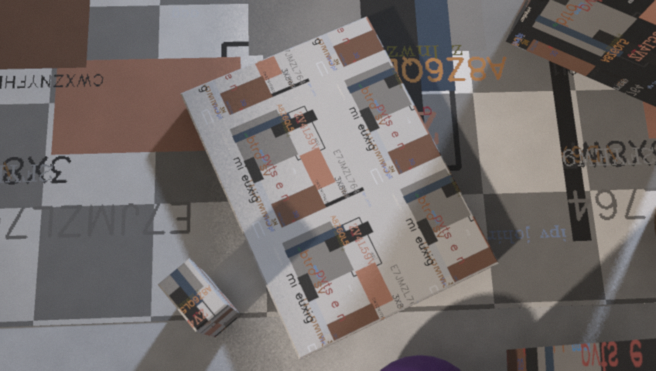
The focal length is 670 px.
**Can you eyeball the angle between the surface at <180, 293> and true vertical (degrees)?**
About 90 deg

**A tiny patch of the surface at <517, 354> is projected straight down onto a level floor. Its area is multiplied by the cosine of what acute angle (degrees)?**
About 90 deg

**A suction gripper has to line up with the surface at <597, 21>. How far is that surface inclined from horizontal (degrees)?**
About 90 deg

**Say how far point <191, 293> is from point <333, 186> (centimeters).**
About 9 cm

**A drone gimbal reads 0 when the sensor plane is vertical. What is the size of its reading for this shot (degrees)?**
About 75 deg

